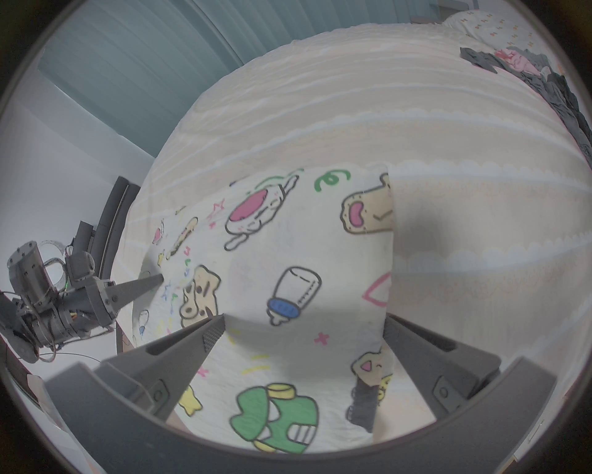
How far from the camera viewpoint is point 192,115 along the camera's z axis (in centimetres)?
54.9

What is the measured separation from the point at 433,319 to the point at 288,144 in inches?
8.24

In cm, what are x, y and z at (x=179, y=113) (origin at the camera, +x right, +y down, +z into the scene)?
(-114.6, -122.2, 110.7)

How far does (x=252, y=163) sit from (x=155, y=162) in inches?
29.76

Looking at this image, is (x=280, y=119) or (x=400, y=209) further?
(x=280, y=119)

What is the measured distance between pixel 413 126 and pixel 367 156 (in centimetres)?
6.5

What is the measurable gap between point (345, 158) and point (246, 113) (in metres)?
0.265

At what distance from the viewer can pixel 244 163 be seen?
0.643ft

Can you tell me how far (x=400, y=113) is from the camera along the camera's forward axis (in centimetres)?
12.5

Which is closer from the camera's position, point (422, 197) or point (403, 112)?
point (422, 197)

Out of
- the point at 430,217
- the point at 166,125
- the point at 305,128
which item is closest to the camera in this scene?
the point at 430,217

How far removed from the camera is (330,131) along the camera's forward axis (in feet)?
0.501

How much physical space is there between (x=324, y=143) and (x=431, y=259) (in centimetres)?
14.2

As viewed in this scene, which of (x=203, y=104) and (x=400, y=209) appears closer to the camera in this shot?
(x=400, y=209)

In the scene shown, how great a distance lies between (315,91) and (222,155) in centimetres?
18.4

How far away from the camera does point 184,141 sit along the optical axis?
0.402 meters

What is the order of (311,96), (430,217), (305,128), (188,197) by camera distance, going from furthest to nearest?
(188,197) > (311,96) > (305,128) > (430,217)

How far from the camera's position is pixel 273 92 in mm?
257

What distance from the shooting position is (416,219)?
3.74 inches

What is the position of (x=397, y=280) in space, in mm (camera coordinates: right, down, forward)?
(65, 28, 89)

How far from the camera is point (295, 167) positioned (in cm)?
15.8

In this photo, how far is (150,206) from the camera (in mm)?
343

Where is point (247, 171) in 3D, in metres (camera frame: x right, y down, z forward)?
(-0.061, -0.082, 0.187)
